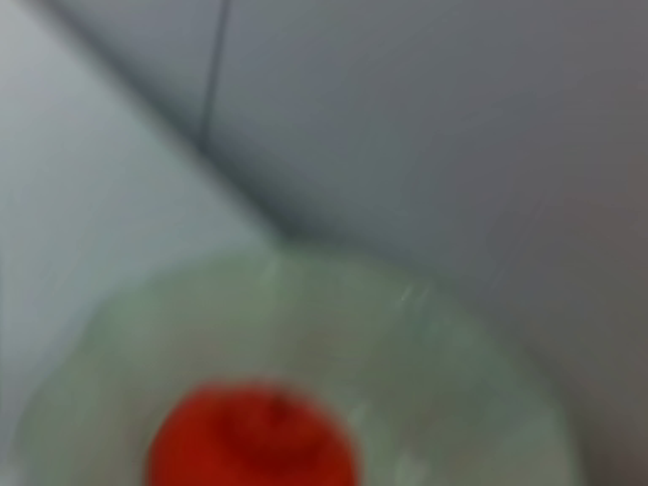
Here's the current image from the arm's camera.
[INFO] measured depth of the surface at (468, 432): 0.44 metres
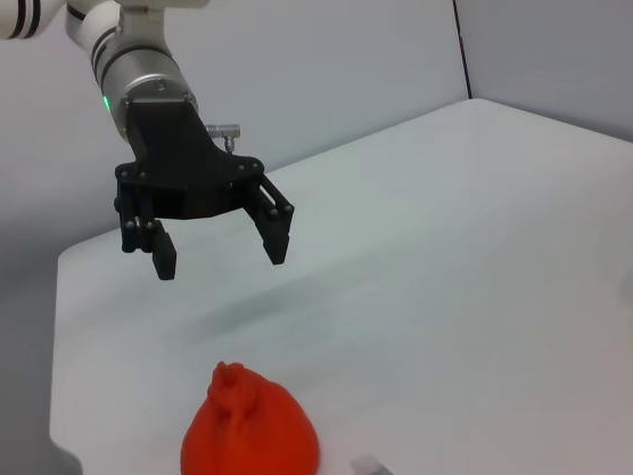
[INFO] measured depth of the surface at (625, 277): 0.50 metres
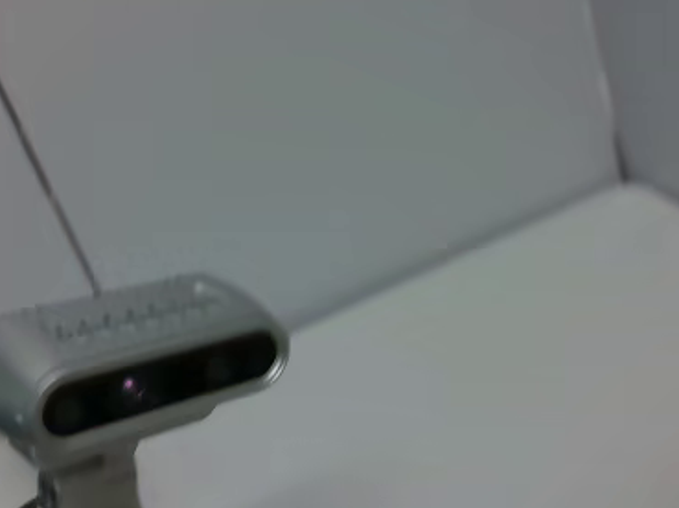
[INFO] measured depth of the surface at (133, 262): 0.78 metres
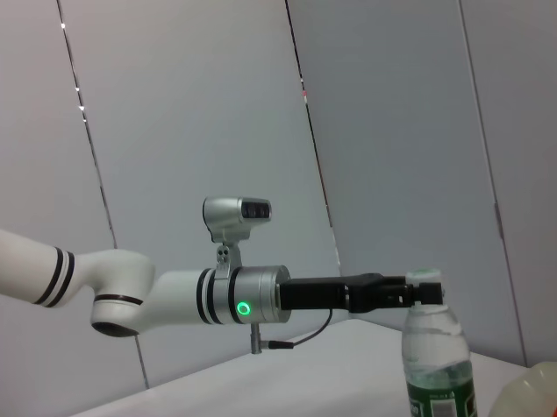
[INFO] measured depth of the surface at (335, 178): 1.00 metres
